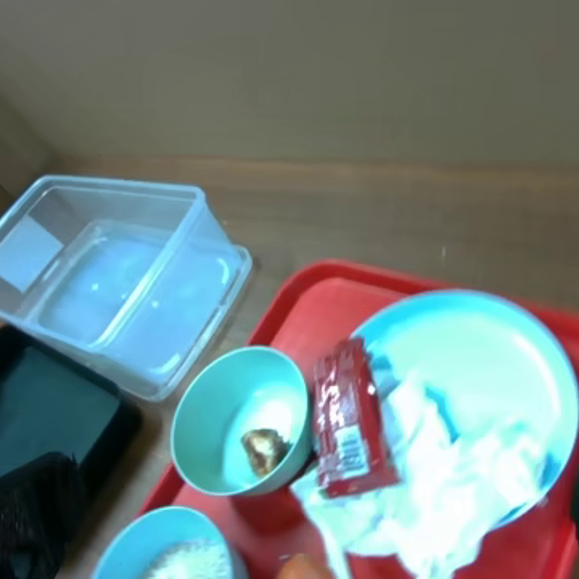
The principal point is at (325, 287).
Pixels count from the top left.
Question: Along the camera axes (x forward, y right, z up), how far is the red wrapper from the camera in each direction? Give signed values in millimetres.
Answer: (350, 21, -121)

